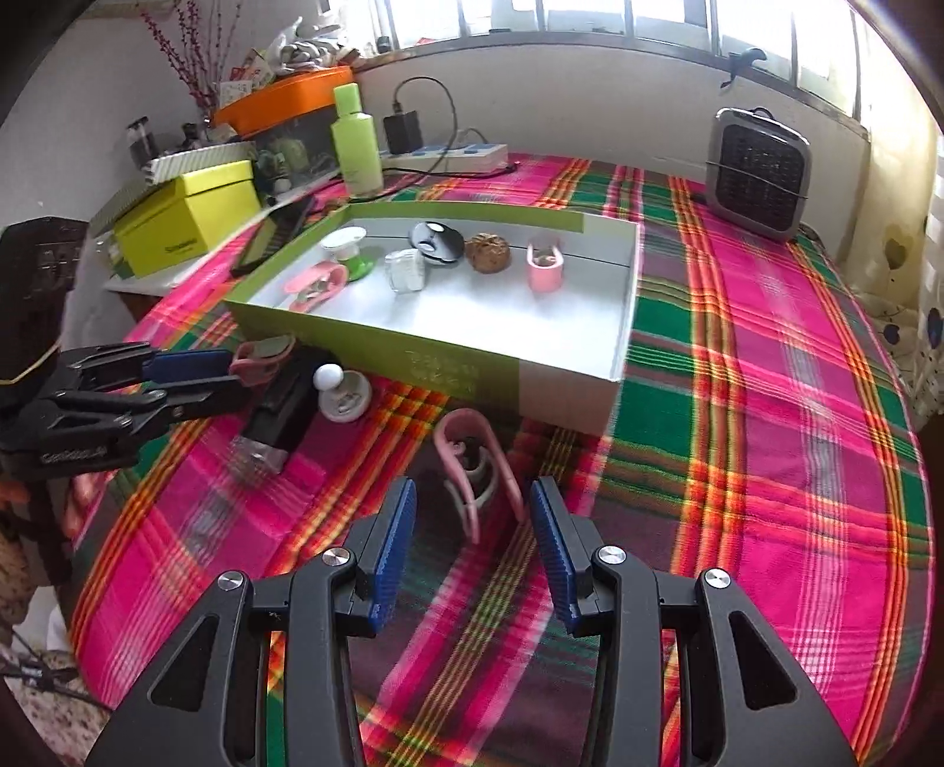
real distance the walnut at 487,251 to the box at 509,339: 6.6 centimeters
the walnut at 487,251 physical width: 2.8 centimeters
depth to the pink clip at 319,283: 22.9 centimeters
